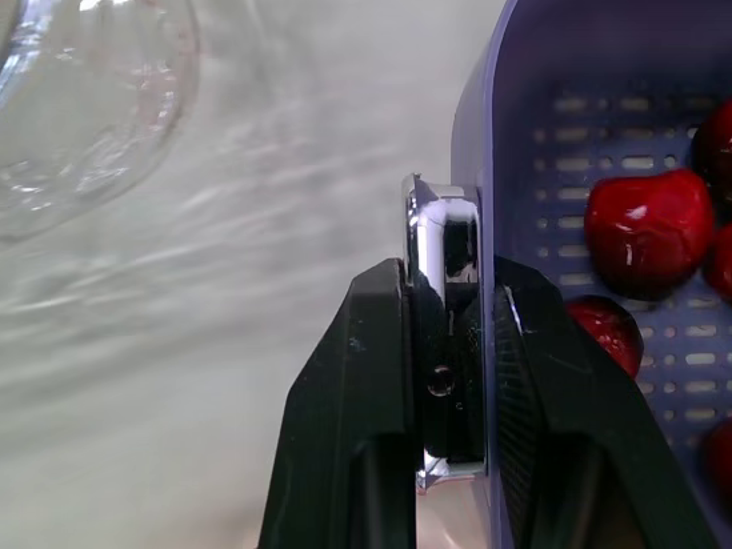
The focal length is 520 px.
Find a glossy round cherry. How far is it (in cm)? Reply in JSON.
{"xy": [603, 319], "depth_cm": 12.2}
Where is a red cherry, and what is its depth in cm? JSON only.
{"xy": [648, 225], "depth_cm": 11.6}
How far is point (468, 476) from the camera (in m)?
0.076
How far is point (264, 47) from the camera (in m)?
0.134
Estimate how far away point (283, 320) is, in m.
0.140
